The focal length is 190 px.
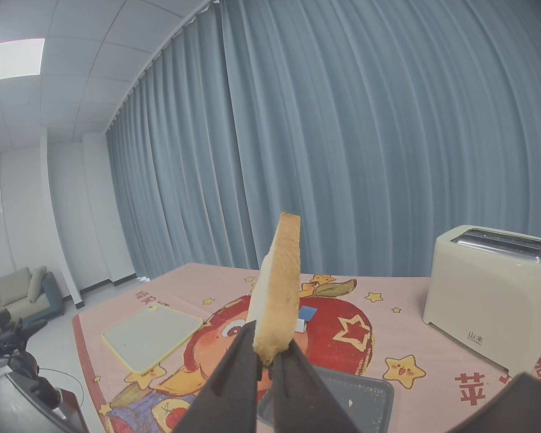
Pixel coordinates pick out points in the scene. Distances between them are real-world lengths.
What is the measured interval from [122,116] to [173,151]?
5.586 ft

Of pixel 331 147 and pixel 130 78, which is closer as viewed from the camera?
pixel 331 147

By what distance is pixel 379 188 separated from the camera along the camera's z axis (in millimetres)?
829

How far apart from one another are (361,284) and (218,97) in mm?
1402

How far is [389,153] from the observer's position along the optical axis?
2.575ft

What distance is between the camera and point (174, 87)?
56.25 inches

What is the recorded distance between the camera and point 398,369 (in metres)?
0.181

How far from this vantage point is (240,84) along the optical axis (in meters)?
1.079

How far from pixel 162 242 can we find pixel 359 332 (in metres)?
2.277

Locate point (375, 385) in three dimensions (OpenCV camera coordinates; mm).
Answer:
(137, 214, 164)

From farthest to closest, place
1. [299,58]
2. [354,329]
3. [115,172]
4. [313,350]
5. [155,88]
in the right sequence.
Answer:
[115,172], [155,88], [299,58], [354,329], [313,350]

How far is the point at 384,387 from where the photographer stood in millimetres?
157

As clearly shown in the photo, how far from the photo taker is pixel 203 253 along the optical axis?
64.45 inches

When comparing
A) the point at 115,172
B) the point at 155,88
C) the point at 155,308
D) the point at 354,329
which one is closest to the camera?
the point at 354,329

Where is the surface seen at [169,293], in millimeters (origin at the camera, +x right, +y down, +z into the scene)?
(-351, 260, 563)

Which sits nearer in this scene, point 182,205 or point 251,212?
point 251,212

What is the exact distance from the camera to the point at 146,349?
28.9 centimetres

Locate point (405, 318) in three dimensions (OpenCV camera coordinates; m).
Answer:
(0.258, 0.188, 0.277)

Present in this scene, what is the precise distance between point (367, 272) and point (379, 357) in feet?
2.677

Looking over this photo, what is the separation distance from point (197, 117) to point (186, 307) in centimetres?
142.2

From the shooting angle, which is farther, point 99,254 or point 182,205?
point 99,254

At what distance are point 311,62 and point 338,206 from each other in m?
0.816

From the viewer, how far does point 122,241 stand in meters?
2.848
